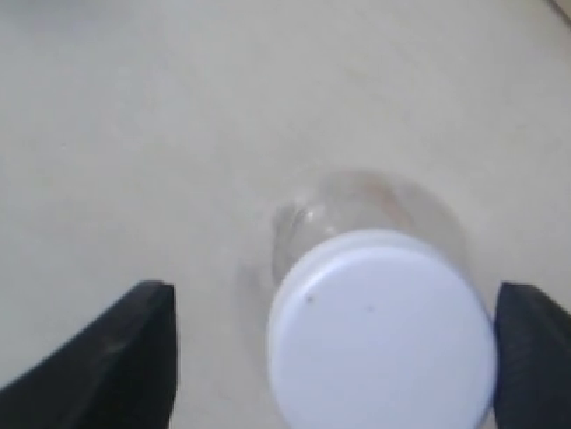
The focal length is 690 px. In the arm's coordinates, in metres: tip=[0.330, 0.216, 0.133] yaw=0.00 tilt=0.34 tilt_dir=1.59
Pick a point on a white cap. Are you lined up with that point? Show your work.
White cap: pixel (382, 370)
Going straight down, the gripper lands at: (339, 331)
Offset right in the picture ~ 0.007 m
Offset up in the picture ~ -0.004 m
Picture right, in the arm's axes = (cos(yaw), sin(yaw)) = (cos(0.00), sin(0.00)) = (1.000, 0.000)
Picture up, in the arm's axes = (-sin(yaw), cos(yaw)) = (0.000, 1.000)
Move = offset right * picture right + offset up * picture up = 0.007 * (1.000, 0.000) + (-0.004) * (0.000, 1.000) = (0.007, -0.004) m
Target = tip + move = (0.330, 0.216) + (0.007, -0.004) = (0.337, 0.212) m
Distance to move = sqrt(0.007**2 + (-0.004)**2) = 0.008 m
Lined up (within 0.02 m)? 0.008 < 0.02, so yes
